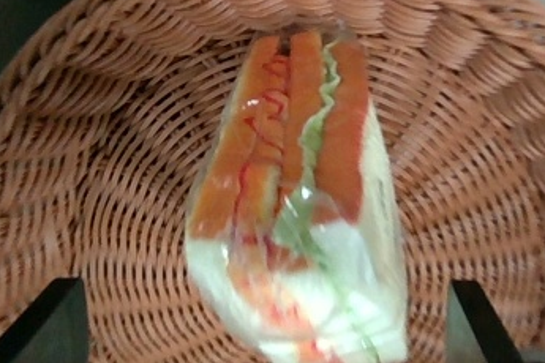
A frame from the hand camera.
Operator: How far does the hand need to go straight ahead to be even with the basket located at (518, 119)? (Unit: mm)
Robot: Roughly 96 millimetres
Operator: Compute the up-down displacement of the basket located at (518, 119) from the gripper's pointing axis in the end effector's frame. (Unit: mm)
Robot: Up 27 millimetres
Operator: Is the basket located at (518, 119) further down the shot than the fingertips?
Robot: No
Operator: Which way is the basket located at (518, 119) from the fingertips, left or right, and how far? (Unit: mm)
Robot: Right 96 millimetres
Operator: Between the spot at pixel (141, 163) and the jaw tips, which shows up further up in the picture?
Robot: The spot at pixel (141, 163)
